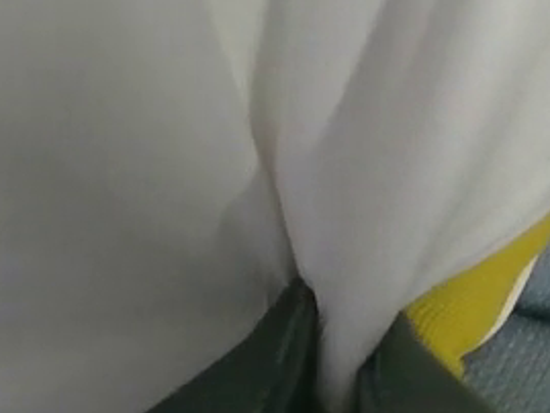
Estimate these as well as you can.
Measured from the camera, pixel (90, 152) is 174 millimeters away.
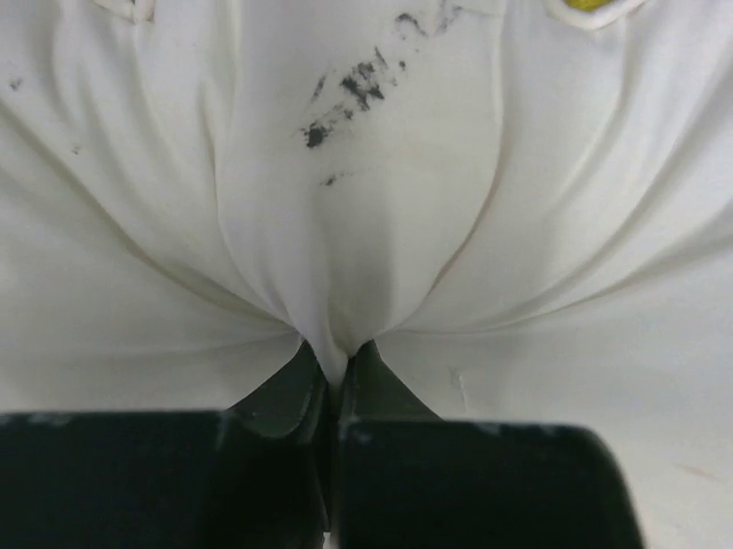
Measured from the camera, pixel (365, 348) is 116 millimeters away.
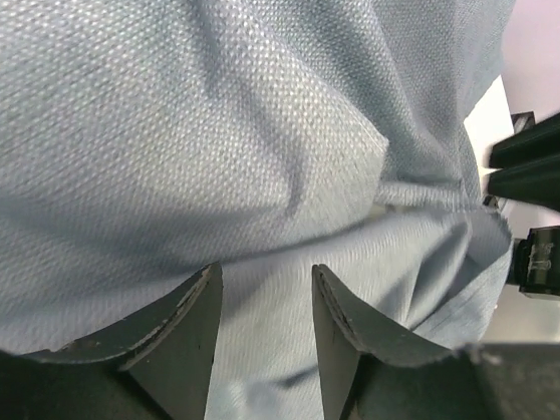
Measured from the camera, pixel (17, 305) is 133 millimeters away.
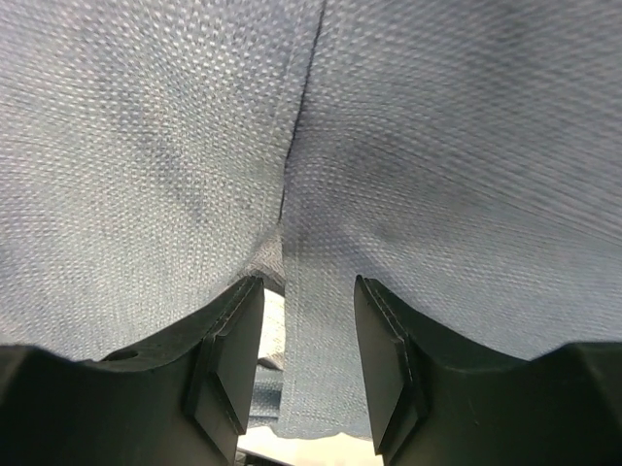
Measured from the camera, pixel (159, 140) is 130 millimeters away.
